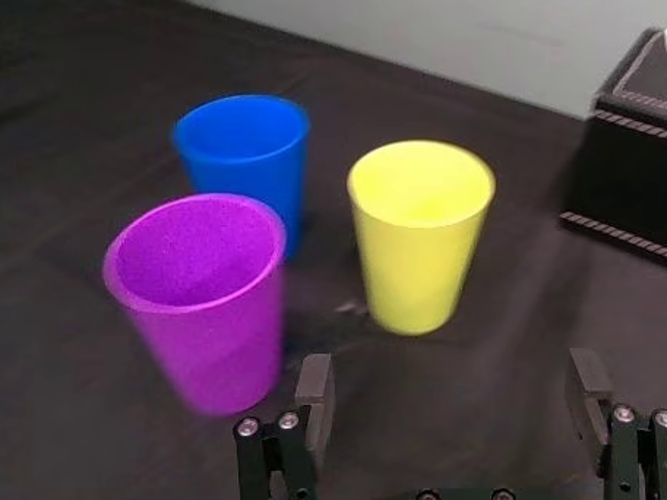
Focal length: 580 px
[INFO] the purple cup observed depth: 26cm
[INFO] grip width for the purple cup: 6cm
